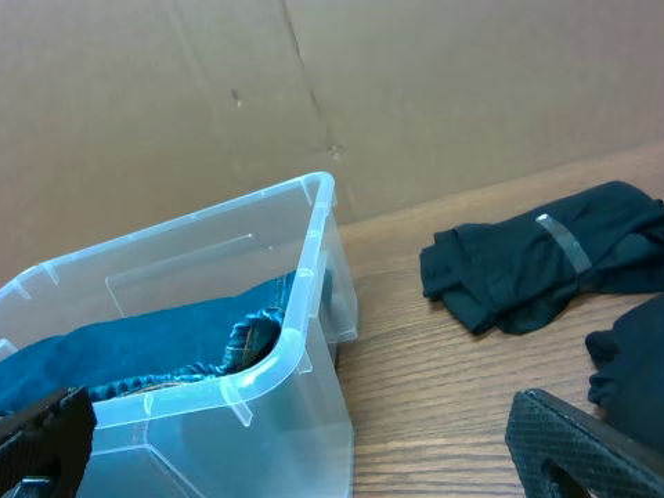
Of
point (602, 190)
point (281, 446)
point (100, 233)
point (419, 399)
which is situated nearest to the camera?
point (281, 446)

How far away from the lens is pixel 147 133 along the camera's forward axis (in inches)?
24.52

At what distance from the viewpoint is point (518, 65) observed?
53.9 centimetres

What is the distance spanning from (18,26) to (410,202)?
58.2cm

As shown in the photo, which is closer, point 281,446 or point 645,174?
point 281,446

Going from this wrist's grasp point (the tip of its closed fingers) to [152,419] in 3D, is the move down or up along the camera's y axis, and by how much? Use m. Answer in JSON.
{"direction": "down", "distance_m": 0.046}

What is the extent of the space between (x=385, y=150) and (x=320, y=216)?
0.970ft

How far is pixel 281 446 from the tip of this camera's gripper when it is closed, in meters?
0.147

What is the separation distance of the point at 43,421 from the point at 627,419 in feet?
0.849

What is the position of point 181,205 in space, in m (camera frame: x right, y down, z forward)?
(-0.230, -0.067, 0.671)

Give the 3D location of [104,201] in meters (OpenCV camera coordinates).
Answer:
(-0.359, -0.075, 0.682)

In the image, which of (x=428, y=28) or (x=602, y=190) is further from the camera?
(x=428, y=28)

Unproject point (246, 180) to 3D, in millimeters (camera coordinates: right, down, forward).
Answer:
(-123, -99, 641)

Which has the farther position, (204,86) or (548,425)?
(204,86)

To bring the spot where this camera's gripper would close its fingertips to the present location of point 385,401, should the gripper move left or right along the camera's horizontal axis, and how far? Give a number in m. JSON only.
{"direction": "right", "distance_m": 0.046}

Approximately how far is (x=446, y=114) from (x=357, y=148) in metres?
0.119

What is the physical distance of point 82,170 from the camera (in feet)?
2.168

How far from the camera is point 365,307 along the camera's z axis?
0.455 meters

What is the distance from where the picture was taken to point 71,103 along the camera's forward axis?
611mm

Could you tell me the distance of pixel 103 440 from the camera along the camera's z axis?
0.222 m

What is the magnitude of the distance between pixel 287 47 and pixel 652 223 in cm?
42.6

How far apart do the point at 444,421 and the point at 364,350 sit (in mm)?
105

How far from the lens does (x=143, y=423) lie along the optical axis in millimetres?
207

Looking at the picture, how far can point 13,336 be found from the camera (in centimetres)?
45.5

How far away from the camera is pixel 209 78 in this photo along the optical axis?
0.578 metres

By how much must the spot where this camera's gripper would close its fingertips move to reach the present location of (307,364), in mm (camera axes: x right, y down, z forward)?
(-5, 21, 119)

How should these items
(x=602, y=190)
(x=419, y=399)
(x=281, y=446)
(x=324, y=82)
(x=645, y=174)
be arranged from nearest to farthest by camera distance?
(x=281, y=446) → (x=419, y=399) → (x=602, y=190) → (x=645, y=174) → (x=324, y=82)
